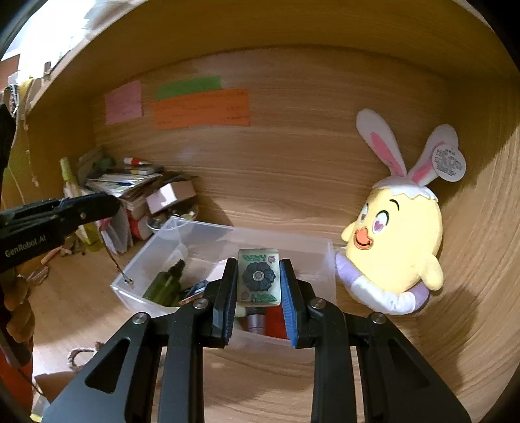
### Estimate how far from the lens the dark flower @ x=259, y=276 is. A rough figure will do. Don't use digits.
eleven centimetres

### gripper aperture needed for the dark flower @ x=259, y=276? A rough figure will do. Don't use digits.
two centimetres

